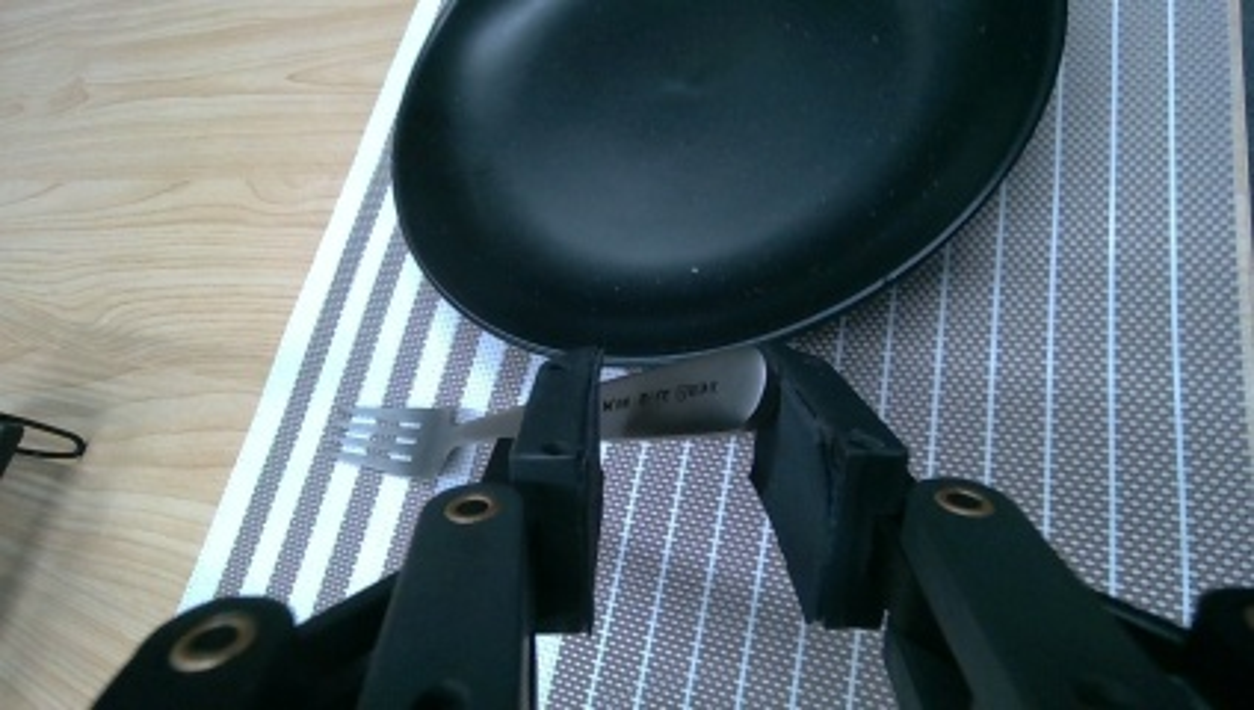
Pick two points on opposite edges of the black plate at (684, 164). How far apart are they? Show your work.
Real span: about 18.7 cm
Edge pixels: (394, 180), (998, 180)
Span in pixels = 998 - 394 = 604 px
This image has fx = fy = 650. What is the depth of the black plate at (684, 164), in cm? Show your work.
Depth = focal length * real span / span in pixels = 650 * 18.7 / 604 = 20.1 cm
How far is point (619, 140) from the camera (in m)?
0.222
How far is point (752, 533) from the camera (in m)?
0.171
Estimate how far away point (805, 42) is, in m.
0.210
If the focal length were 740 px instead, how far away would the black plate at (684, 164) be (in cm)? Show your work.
Depth = focal length * real span / span in pixels = 740 * 18.7 / 604 = 22.9 cm
